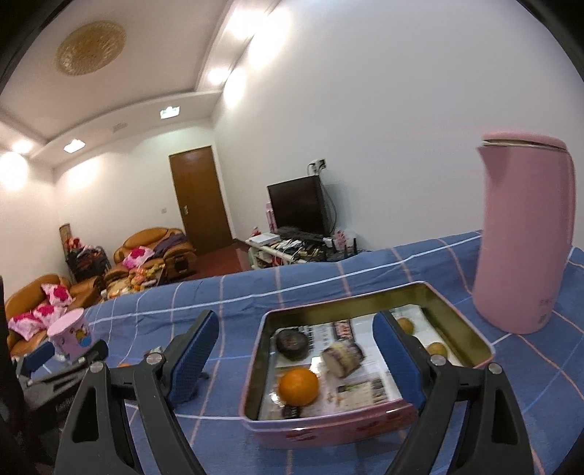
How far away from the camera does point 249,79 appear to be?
6.820 feet

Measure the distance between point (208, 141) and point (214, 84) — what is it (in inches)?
56.07

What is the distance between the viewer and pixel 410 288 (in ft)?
0.818

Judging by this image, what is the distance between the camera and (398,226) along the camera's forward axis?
1.193 metres

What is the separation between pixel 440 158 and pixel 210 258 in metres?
3.818

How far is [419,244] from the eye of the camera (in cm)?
31.4

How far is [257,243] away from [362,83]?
1662mm

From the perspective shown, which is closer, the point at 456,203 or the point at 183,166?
the point at 456,203

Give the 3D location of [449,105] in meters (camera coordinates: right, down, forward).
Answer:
(0.695, -0.652, 0.656)

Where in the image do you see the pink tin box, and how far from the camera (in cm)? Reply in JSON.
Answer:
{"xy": [329, 429], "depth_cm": 11.5}

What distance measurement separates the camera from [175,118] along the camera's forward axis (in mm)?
3341

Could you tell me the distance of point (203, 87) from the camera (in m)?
2.656

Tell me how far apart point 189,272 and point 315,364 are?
331.8 cm

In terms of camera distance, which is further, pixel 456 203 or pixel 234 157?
pixel 234 157

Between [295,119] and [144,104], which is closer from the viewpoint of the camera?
[295,119]

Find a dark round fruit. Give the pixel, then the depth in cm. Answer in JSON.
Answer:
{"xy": [291, 344], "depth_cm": 22.6}

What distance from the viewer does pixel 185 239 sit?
11.048 feet

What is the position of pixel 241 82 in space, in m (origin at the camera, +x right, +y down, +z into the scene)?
(-0.692, -2.229, 2.271)

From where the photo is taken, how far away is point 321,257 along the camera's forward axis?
1431 millimetres
